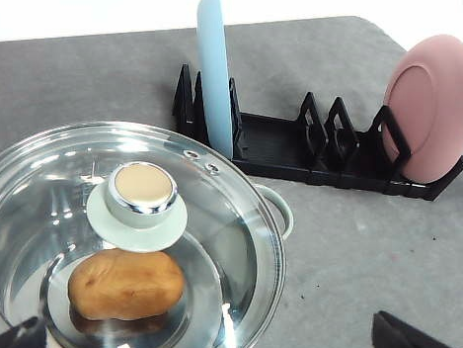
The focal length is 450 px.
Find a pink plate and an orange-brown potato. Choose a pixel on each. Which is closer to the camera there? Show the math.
Pink plate: pixel (430, 105), depth ~ 57.4 cm
Orange-brown potato: pixel (125, 284), depth ~ 35.9 cm
Compare the depths: 35.9 < 57.4
Answer: orange-brown potato
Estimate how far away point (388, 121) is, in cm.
66.8
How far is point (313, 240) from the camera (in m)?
0.577
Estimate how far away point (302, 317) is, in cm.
49.8
